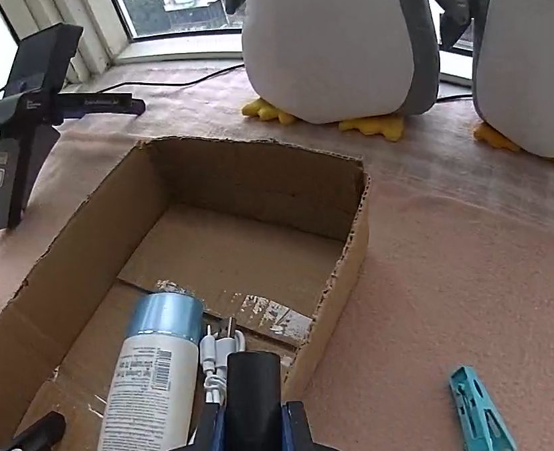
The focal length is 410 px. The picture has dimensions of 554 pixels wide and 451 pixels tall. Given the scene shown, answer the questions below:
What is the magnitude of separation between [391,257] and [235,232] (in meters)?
0.103

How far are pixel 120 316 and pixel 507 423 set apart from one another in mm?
236

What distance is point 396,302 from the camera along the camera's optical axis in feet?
0.731

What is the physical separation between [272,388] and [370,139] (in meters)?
0.261

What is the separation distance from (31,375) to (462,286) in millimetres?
271

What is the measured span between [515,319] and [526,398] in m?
0.048

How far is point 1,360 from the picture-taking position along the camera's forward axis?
0.193 meters

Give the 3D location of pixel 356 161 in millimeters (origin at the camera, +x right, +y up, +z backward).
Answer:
(42, 34, -212)

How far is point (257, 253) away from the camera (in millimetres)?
260

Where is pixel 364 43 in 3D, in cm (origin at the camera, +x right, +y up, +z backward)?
(6.5, 13.5, -27.6)

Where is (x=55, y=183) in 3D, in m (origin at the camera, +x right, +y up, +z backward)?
(-0.228, 0.052, -0.383)

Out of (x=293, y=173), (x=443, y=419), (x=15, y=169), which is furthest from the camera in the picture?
(x=15, y=169)

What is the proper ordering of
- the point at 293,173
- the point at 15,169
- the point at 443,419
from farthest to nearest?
1. the point at 15,169
2. the point at 293,173
3. the point at 443,419

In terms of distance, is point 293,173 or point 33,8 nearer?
point 293,173

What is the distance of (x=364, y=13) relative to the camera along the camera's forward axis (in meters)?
0.262

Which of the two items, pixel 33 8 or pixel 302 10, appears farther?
pixel 33 8

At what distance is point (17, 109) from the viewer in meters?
0.299

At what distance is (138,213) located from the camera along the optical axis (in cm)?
28.1

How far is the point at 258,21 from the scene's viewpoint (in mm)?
283

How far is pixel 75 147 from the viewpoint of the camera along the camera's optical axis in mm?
427

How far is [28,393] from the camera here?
209mm

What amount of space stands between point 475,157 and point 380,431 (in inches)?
8.67

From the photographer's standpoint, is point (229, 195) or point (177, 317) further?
point (229, 195)
